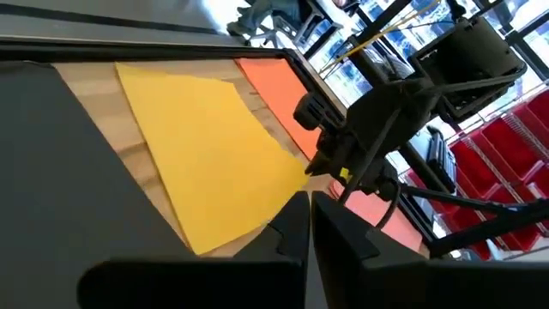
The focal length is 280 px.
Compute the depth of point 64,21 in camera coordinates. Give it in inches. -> Maybe 58.8 in.
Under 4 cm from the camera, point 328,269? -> no
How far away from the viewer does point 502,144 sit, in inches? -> It's roughly 91.0 in from the lens.
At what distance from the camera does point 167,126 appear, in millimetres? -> Somewhere near 425 mm.
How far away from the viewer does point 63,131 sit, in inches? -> Maybe 12.5 in.
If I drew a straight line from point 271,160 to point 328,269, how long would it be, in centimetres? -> 47.5 cm
